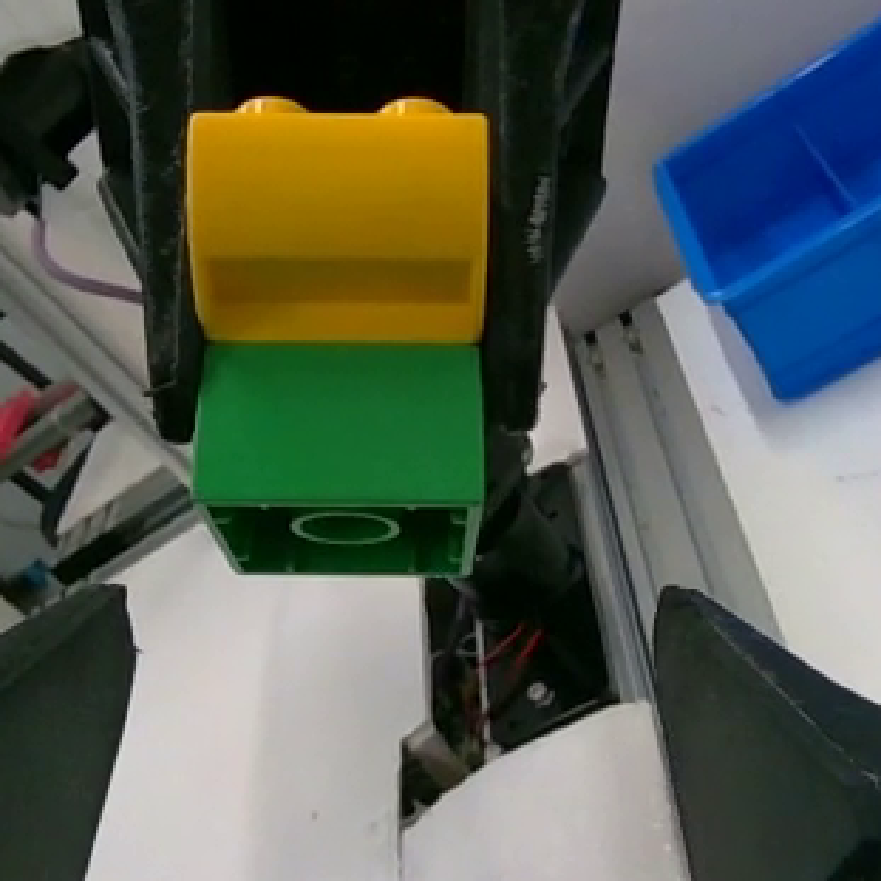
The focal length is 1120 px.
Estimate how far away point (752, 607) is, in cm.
53.2
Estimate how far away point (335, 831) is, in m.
0.599
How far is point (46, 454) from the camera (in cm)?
146.5
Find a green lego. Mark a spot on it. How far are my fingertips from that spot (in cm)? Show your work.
Where the fingertips would meet: pixel (388, 611), depth ≈ 14.9 cm
Green lego: pixel (344, 463), depth ≈ 11.9 cm
Forward = object depth - fingertip depth = 11.9 - 14.9 = -3.0 cm
Right of the fingertips ≈ -0.4 cm
Down from the fingertips ≈ -2.0 cm
Total distance = √(forward² + right² + down²) = √((-3.0)² + (-0.4)² + (-2.0)²) = 3.6 cm
